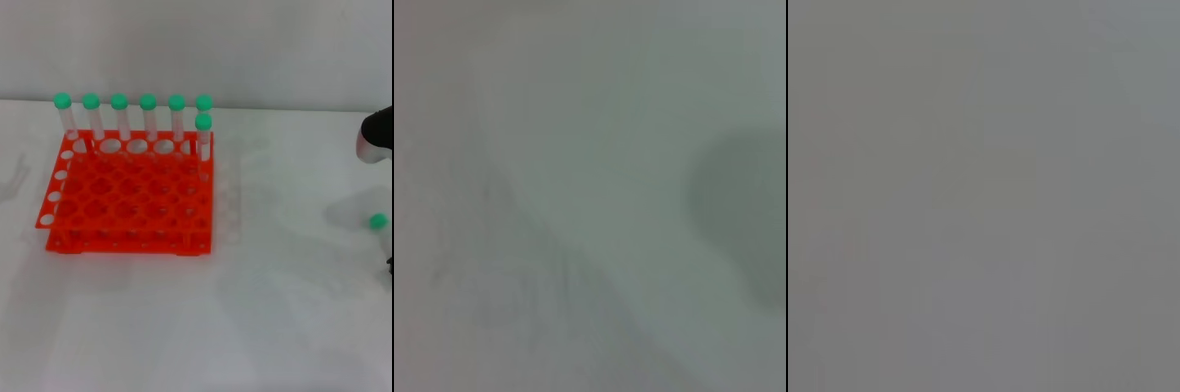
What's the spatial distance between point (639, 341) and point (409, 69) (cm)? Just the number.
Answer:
10.1
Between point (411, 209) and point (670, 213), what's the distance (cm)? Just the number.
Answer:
7.1
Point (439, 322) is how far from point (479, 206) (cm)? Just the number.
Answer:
3.3
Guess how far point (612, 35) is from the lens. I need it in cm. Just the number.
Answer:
22.4
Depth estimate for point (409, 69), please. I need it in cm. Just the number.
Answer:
21.8
